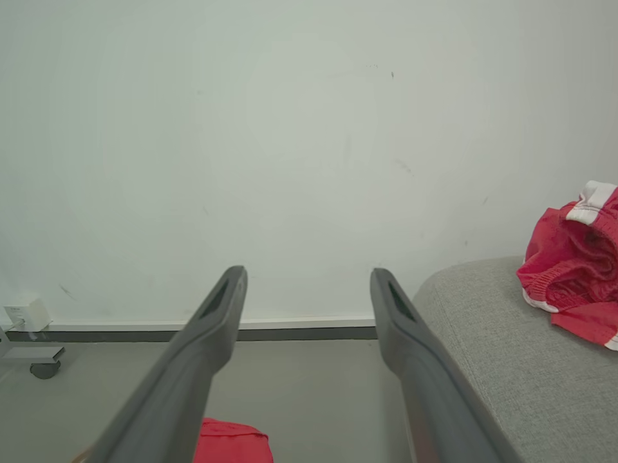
What distance separates the spot at pixel (215, 323) from the camera?
Options: 37.6 cm | 17.4 cm | 8.0 cm | 81.3 cm

8.0 cm

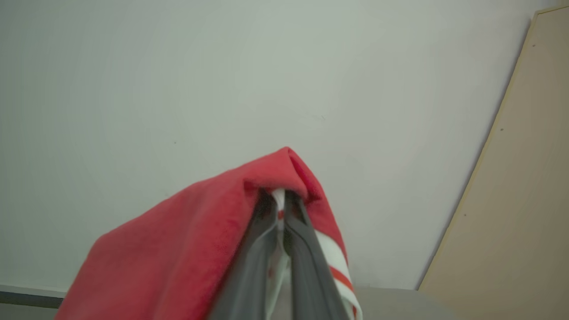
What distance separates the spot at pixel (65, 216) from the camera?
Options: 101.2 cm | 58.0 cm

58.0 cm

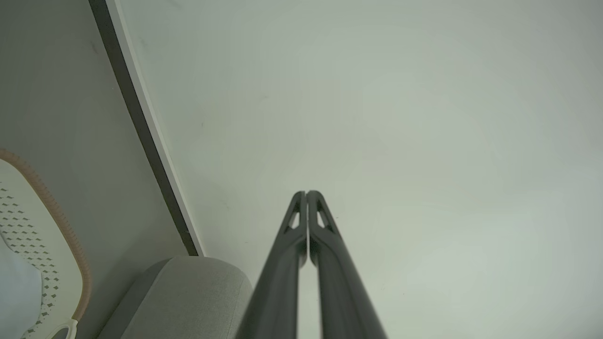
What distance separates the spot at pixel (168, 275) from the camera?
Options: 15.9 cm | 31.0 cm | 60.7 cm

60.7 cm

